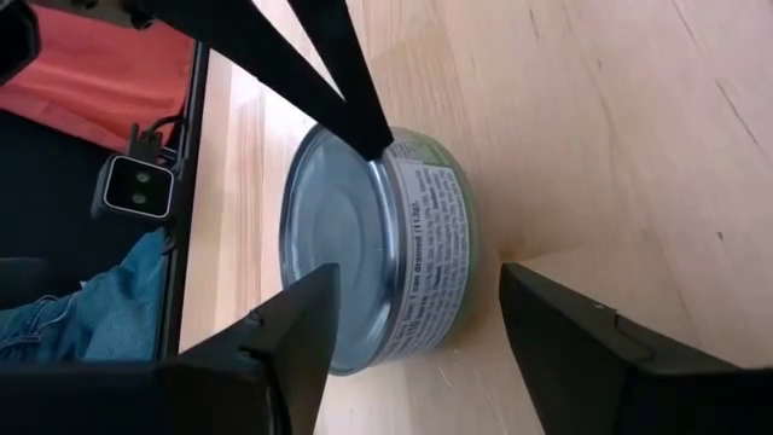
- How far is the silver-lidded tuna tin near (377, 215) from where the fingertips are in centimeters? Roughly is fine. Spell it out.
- Two centimetres.
